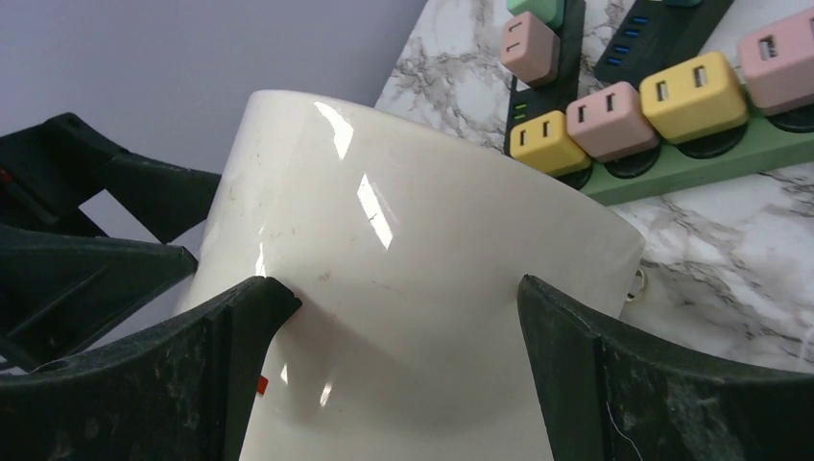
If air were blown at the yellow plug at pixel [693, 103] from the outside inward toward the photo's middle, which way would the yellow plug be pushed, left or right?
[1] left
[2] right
1
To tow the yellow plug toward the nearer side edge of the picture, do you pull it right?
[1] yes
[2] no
1
